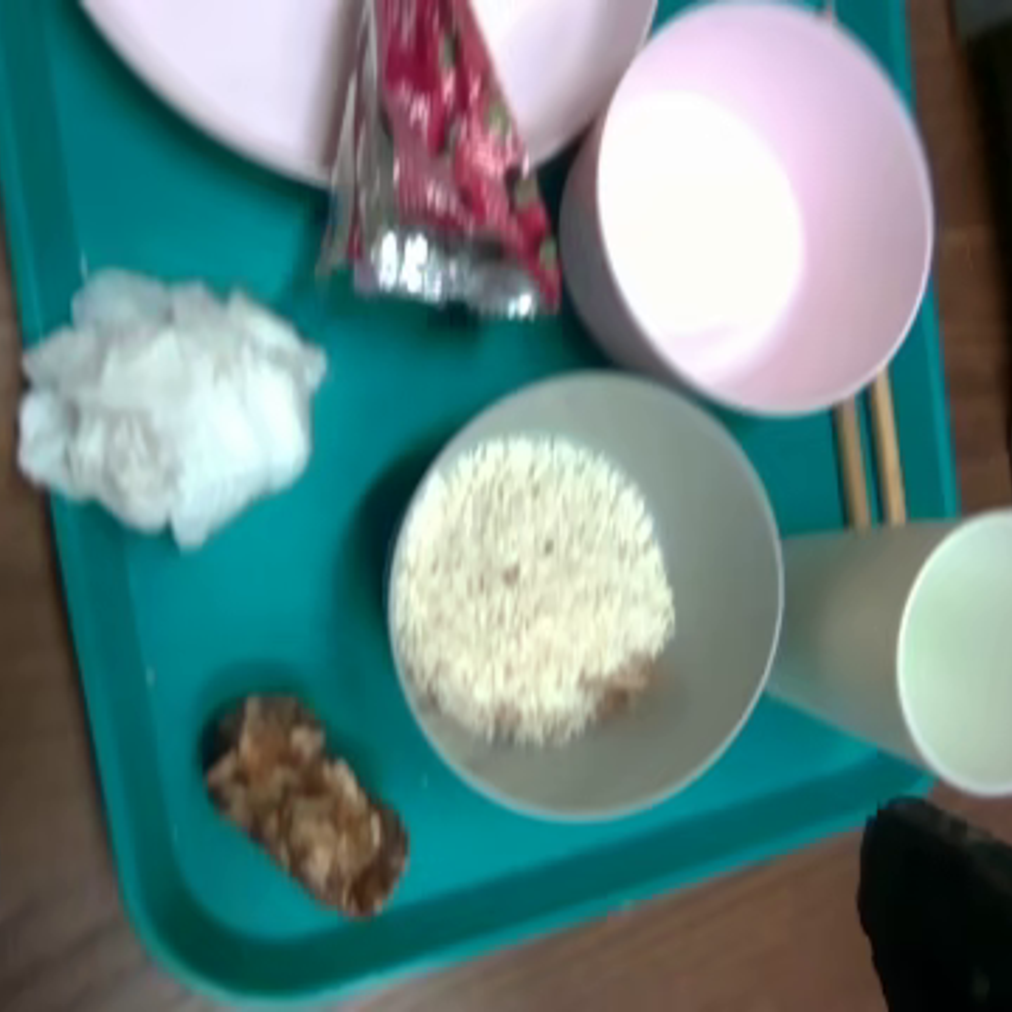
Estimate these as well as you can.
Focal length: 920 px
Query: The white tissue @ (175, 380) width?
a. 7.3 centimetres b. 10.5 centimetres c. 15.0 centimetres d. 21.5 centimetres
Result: a
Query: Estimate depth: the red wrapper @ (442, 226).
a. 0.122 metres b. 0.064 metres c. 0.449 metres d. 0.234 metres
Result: d
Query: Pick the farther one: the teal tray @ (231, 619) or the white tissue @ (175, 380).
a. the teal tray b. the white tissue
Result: a
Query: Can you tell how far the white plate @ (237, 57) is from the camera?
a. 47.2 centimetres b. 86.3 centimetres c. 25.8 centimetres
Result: c
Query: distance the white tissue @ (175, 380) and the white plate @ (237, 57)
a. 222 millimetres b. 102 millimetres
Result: b
